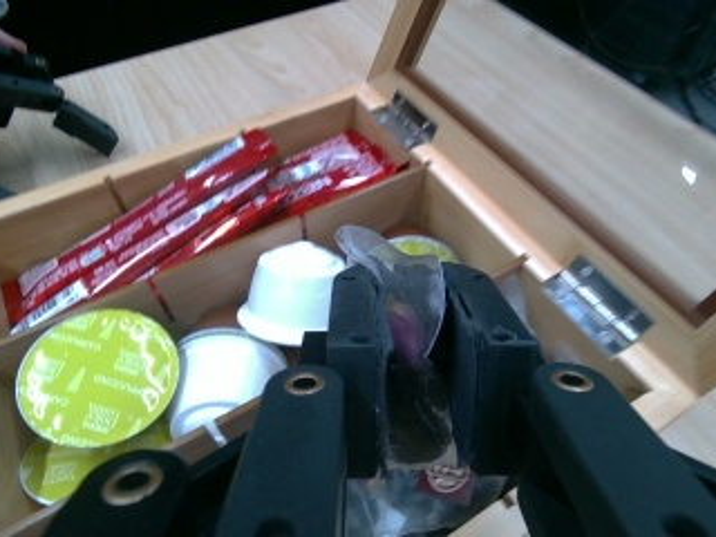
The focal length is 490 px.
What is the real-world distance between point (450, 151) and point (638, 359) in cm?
12.5

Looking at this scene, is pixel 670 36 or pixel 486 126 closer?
pixel 486 126

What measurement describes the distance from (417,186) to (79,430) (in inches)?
6.90

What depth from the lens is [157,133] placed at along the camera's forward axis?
371 millimetres

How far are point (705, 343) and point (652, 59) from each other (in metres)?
1.543

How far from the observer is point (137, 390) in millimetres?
178

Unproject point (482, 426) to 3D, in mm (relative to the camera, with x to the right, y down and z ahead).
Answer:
(20, 25, 78)

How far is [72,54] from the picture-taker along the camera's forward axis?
1.198 metres

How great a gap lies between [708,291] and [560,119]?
0.355 feet

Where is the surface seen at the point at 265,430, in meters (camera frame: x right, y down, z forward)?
(-0.011, 0.020, 0.060)

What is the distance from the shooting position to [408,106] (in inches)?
10.20

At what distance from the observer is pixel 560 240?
200 millimetres

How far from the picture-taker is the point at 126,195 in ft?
0.795

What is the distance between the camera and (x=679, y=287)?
6.78 inches

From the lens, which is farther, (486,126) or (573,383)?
(486,126)

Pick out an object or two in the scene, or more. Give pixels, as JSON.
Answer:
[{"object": "clear tea bag packet", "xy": [399, 294]}]

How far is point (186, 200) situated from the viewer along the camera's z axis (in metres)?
0.236
